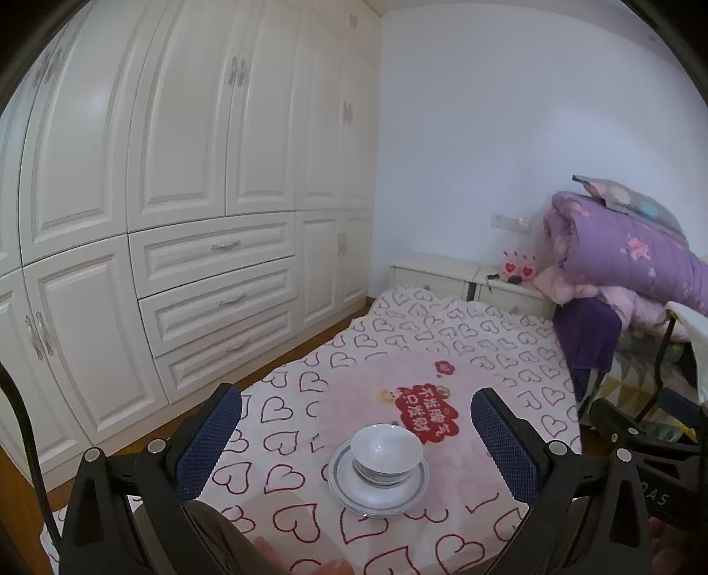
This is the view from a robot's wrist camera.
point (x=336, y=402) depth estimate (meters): 0.72
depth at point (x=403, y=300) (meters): 1.36
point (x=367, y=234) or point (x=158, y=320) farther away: point (x=367, y=234)
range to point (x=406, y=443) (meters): 0.52
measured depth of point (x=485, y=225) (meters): 1.62
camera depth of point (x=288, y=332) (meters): 1.38
